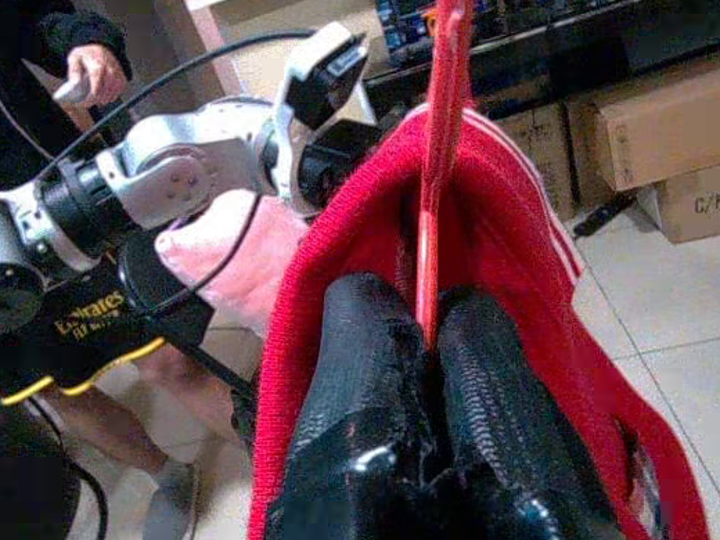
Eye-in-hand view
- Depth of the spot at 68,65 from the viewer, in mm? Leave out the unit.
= 898
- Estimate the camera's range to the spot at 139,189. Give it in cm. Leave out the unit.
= 36.1
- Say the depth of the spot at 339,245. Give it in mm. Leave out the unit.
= 106
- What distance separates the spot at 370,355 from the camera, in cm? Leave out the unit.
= 6.8
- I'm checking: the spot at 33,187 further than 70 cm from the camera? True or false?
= False
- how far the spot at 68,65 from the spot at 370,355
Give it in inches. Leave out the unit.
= 39.9
